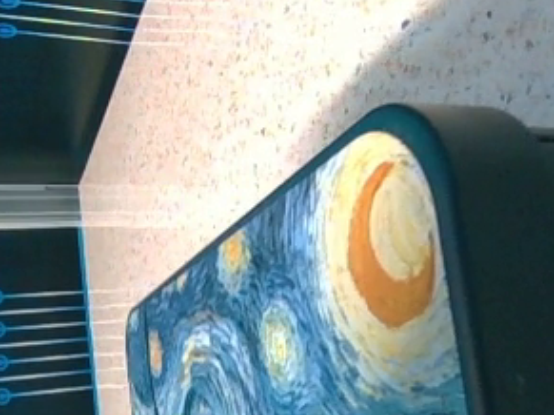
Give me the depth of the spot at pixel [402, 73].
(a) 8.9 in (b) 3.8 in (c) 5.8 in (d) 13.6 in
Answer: (a)
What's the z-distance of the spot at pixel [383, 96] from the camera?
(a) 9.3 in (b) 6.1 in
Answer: (a)
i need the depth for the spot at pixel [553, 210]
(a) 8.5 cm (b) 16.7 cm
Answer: (a)
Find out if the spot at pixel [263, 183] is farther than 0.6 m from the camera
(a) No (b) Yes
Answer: (a)
